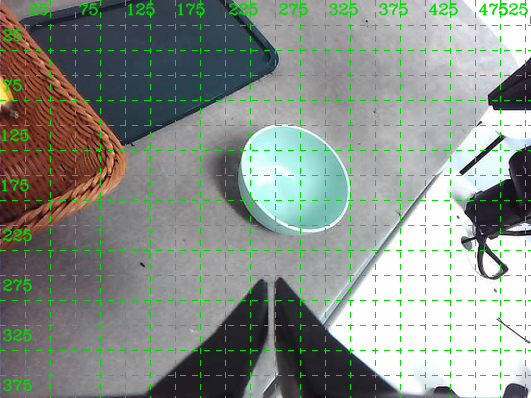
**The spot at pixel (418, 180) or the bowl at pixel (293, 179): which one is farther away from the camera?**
the spot at pixel (418, 180)

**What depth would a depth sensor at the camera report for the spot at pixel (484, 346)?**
approximately 45.0cm

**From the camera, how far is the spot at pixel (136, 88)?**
approximately 39.9cm

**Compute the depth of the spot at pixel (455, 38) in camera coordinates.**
approximately 75.5cm

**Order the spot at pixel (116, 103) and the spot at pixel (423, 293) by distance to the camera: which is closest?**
the spot at pixel (116, 103)

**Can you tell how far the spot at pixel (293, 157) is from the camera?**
approximately 42.5cm

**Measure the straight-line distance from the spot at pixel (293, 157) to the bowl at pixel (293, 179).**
approximately 2.4cm

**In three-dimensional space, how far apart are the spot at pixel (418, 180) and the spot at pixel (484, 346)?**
approximately 22.2cm

